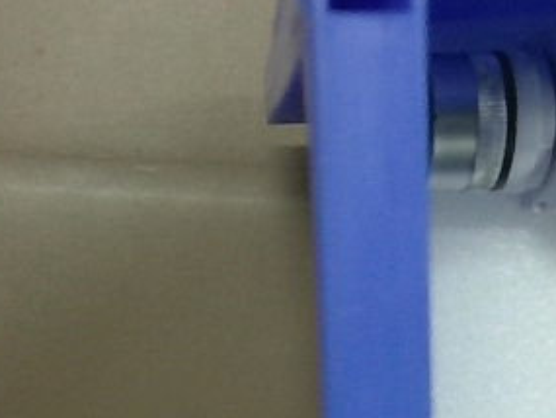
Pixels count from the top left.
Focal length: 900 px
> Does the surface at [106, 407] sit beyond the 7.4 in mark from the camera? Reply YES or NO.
YES
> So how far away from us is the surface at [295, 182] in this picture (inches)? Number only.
10.4
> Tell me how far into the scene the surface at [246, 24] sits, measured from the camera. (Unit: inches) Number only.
10.4
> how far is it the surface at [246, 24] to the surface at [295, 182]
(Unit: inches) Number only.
1.8
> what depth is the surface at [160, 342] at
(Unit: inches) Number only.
10.3
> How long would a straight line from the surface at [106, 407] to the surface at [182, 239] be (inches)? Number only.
2.1
